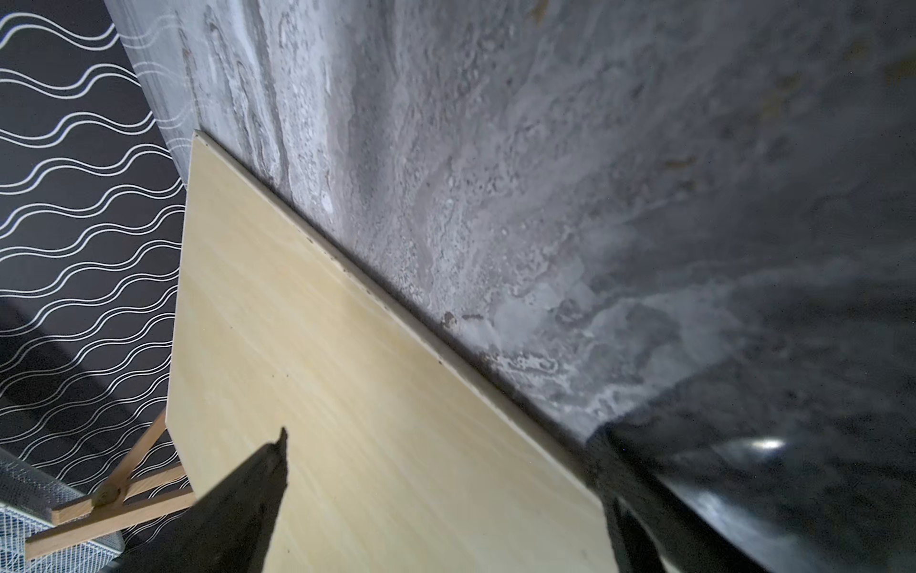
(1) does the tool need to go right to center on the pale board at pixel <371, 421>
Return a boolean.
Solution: False
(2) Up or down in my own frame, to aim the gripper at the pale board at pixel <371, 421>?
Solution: Down.
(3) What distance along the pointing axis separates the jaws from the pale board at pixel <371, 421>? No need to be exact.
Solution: Around 5 centimetres.
